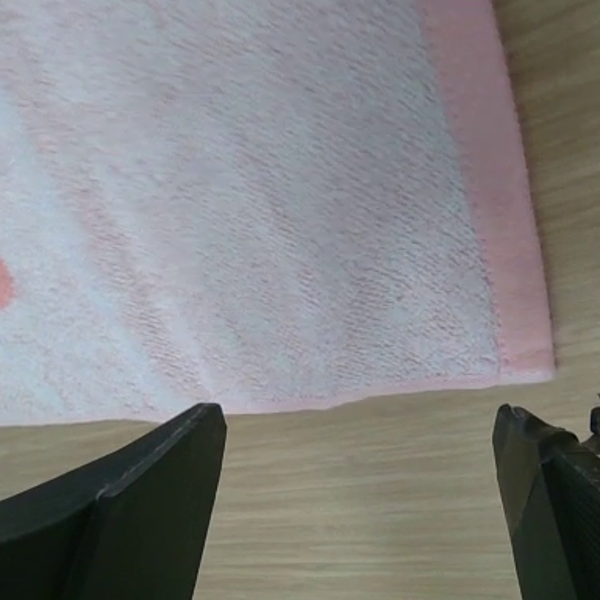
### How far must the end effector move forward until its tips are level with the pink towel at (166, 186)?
It's 3.2 in.

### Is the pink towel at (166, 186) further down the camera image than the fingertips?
No.

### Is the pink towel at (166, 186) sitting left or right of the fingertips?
Left, that's it.

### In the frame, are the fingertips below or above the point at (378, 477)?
The fingertips appear above the point at (378, 477) in the frame.

